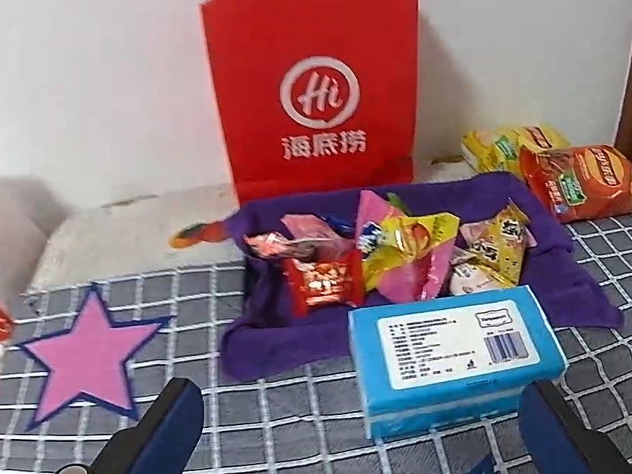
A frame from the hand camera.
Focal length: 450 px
gripper opening for the blue box @ (447,360) (cm):
9.9
sensor-to-red paper bag @ (314,67) distance (cm):
44.1
